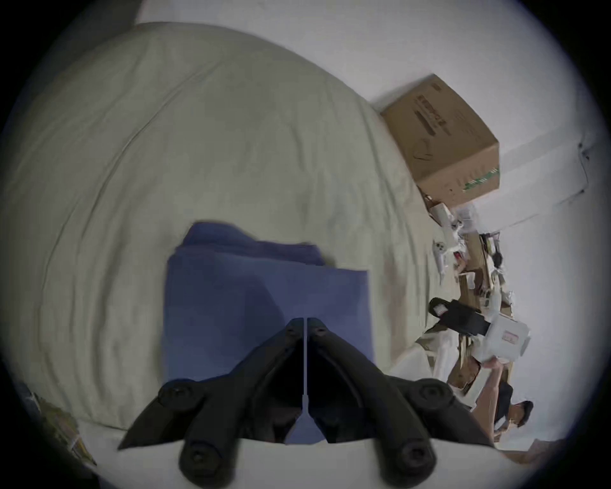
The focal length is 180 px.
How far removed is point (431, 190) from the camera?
0.788 metres

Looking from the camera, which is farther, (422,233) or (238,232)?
(422,233)

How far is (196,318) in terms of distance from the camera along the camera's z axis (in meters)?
0.125

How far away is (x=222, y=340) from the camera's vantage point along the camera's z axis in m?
0.131

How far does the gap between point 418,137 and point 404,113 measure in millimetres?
211

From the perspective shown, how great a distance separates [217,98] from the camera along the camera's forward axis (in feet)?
0.671

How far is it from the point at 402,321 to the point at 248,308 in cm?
30.8

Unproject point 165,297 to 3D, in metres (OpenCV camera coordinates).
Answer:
(-0.117, 0.044, 0.117)

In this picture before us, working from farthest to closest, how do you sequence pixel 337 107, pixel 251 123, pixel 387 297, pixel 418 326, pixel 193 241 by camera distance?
pixel 337 107
pixel 418 326
pixel 387 297
pixel 251 123
pixel 193 241

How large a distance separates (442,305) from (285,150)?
1.266 ft

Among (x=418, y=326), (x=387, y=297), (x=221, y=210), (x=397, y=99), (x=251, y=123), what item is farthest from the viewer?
(x=397, y=99)

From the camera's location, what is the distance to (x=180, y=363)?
0.343ft

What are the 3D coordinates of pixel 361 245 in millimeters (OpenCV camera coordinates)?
(93, 0, 293)

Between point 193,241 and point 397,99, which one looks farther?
point 397,99

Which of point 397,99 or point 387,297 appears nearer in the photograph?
point 387,297

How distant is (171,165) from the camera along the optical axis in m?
0.147

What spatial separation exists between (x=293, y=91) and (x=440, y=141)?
0.743 metres

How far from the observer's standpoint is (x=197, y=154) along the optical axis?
0.551 ft

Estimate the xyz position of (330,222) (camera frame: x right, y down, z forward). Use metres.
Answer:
(0.035, -0.034, 0.263)

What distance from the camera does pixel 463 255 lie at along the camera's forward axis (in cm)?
98.6

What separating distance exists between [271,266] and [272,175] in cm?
12.5

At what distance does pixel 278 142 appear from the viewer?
0.252m

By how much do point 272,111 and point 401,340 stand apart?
0.504m
